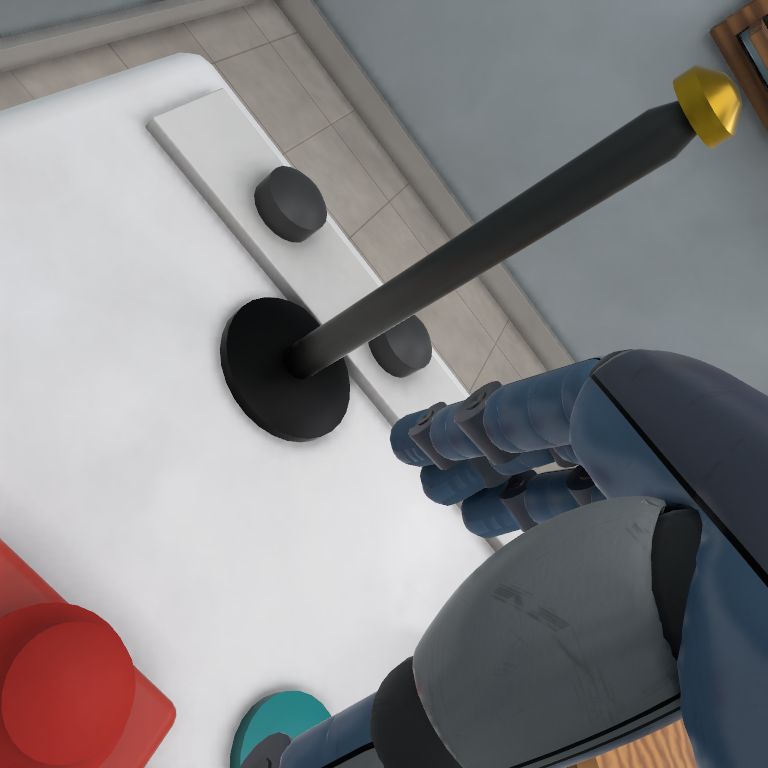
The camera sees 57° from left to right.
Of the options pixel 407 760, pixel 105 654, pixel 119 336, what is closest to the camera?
pixel 407 760

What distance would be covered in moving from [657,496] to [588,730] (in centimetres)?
2.8

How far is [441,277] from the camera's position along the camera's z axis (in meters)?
0.404

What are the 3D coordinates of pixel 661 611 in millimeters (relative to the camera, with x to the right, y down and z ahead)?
(29, 24, 74)

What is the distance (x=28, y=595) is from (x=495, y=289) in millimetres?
2337

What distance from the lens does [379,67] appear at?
2.275m

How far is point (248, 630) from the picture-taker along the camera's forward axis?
41.5 cm

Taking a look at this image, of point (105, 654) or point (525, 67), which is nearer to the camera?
point (105, 654)

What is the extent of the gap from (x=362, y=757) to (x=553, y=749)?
0.086 ft

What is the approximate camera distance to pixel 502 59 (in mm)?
2116

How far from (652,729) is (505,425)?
0.233 ft

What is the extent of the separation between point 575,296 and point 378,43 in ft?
3.453

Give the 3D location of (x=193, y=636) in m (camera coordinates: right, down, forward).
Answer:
(-0.105, 0.139, 0.390)

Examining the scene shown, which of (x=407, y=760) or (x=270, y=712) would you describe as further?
(x=270, y=712)

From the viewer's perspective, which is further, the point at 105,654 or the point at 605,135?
the point at 605,135

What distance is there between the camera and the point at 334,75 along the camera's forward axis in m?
2.323

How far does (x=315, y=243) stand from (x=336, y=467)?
185 millimetres

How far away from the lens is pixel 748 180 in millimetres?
2034

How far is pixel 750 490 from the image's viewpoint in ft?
0.236

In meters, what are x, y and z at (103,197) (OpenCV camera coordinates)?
(-0.182, -0.121, 0.457)

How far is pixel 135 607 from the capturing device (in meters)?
0.373

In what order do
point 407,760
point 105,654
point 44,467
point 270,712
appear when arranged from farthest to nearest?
point 270,712 → point 44,467 → point 105,654 → point 407,760

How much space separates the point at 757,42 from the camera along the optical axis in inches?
65.57
